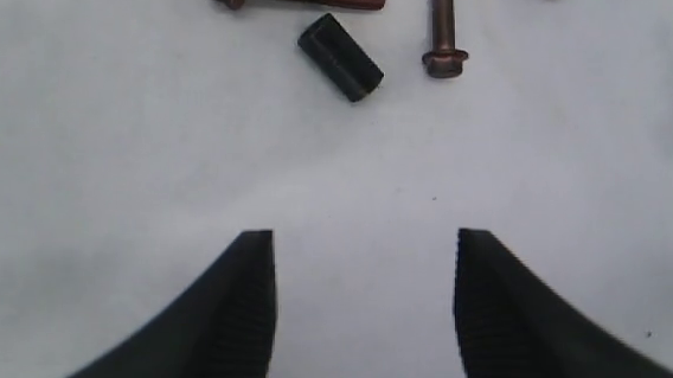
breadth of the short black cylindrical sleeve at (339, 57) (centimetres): 2
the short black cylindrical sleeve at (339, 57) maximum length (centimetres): 4
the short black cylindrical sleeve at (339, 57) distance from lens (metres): 0.22
